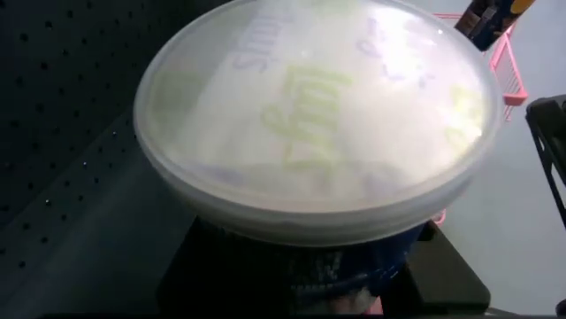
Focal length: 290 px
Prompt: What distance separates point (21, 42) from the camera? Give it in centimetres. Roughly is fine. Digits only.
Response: 24

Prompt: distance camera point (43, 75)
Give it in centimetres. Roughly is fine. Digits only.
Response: 25

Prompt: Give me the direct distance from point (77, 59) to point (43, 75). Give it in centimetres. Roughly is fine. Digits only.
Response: 4

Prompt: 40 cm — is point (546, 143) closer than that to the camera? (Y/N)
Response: N

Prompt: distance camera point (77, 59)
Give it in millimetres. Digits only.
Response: 278

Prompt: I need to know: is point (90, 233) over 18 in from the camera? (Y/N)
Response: N

